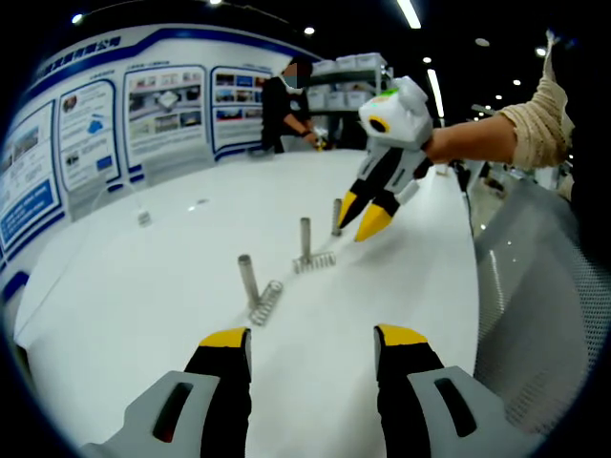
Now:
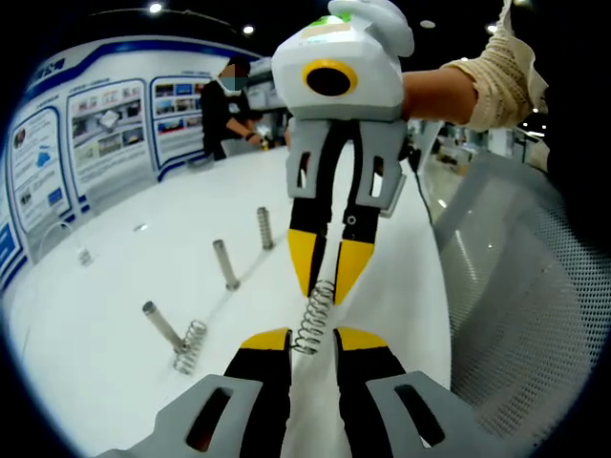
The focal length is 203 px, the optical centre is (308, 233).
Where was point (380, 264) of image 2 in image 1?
[428, 263]
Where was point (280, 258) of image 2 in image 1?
[346, 244]
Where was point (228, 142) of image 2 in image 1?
[287, 138]
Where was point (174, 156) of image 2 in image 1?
[230, 144]
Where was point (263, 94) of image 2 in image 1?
[322, 96]
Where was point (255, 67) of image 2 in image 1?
[316, 68]
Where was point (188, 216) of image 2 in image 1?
[255, 198]
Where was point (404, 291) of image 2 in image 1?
[446, 286]
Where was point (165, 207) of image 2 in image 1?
[229, 188]
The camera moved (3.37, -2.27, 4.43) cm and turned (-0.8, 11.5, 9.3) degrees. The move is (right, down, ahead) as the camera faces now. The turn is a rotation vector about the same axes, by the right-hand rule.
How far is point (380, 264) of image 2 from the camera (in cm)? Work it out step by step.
Same point in image 1: (428, 263)
Lens distortion: too large to triangulate
Depth by eye: about 22.8 cm
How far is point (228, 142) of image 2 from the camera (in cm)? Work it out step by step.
Same point in image 1: (287, 138)
Lens distortion: too large to triangulate
Depth by eye: about 133.1 cm
